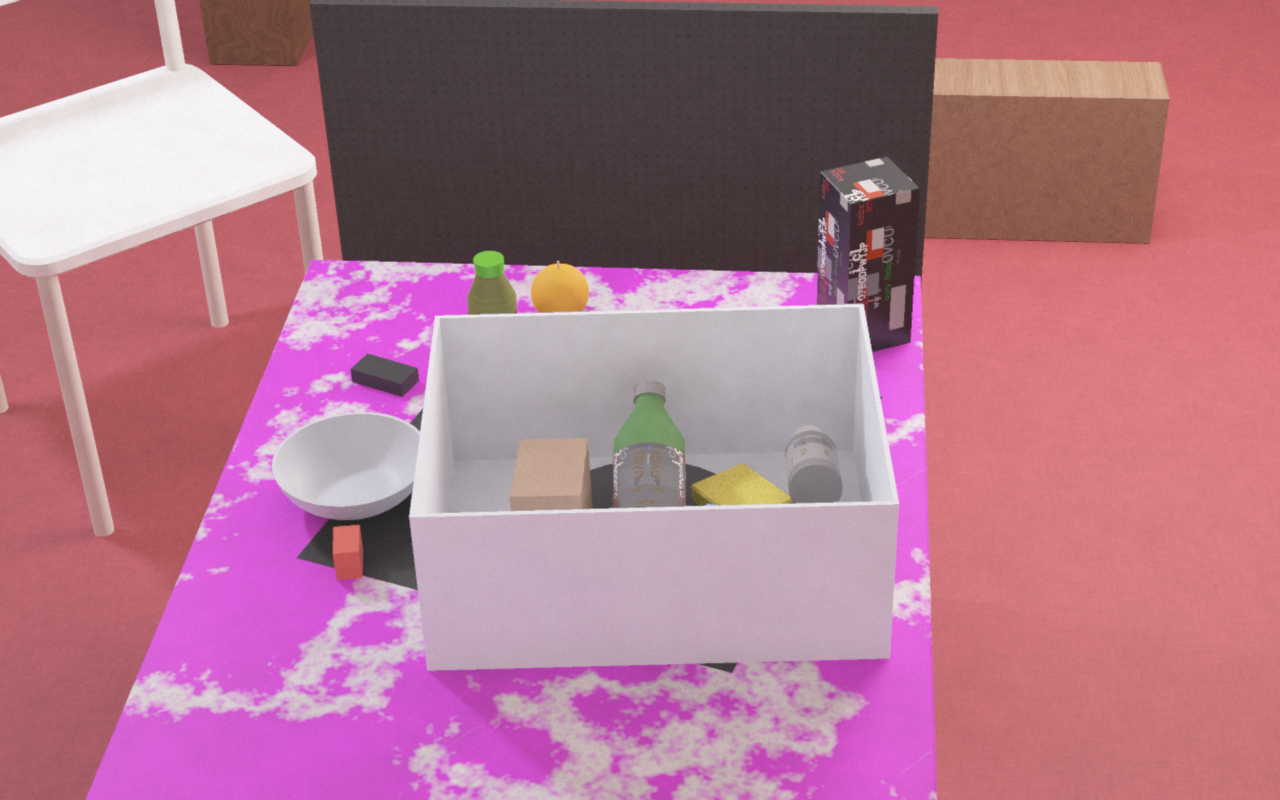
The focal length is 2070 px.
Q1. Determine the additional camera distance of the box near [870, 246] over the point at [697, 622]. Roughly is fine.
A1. Around 0.3 m.

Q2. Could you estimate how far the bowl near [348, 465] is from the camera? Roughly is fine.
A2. Around 2.0 m.

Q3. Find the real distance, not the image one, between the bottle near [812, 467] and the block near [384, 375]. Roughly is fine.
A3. Around 0.5 m.

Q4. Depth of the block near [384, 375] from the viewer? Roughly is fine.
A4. Around 2.1 m.

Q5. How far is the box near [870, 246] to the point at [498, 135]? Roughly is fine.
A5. Around 0.5 m.

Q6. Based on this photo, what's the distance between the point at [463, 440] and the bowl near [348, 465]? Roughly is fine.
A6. Around 0.1 m.

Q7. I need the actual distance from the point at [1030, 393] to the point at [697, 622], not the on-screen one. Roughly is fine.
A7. Around 1.5 m.

